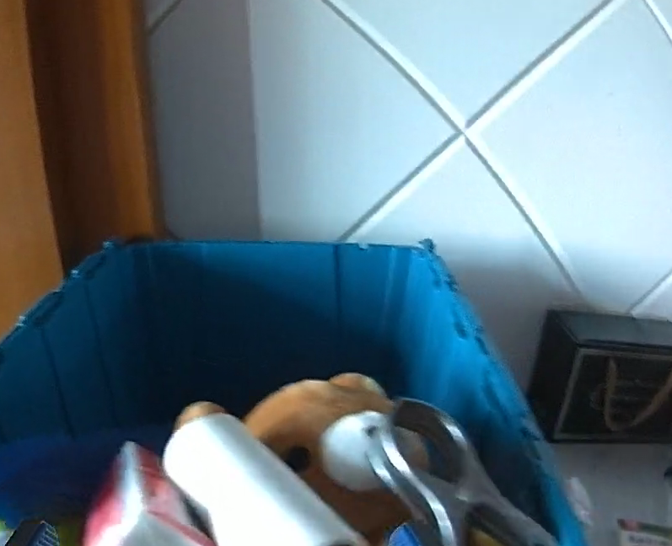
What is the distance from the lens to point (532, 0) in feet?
2.16

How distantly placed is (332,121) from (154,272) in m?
0.32

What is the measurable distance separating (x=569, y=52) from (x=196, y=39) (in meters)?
0.54

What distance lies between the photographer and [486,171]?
0.74 meters

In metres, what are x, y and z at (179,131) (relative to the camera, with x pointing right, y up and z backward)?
(-0.213, 0.211, -0.707)

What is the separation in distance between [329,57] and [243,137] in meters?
0.17

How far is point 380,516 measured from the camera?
0.742ft

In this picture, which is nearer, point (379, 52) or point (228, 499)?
point (228, 499)

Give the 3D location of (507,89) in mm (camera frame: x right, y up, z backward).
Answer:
(257, 274, -704)

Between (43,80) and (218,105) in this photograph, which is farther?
(218,105)

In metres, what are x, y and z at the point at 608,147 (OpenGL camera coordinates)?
(0.435, 0.216, -0.730)

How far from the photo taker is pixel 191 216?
74.8cm

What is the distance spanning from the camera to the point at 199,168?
2.383ft

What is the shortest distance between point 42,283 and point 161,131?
0.28 meters

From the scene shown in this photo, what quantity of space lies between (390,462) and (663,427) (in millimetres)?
776

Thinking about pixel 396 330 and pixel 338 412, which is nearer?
pixel 338 412

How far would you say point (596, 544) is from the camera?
55.2cm

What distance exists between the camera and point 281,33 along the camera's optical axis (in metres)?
0.67

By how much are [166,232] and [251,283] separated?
0.15 meters

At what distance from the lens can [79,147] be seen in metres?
0.60

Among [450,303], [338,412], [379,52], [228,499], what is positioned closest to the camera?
[228,499]

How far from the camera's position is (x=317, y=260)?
643mm

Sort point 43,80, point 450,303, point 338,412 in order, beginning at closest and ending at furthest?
point 338,412 < point 450,303 < point 43,80
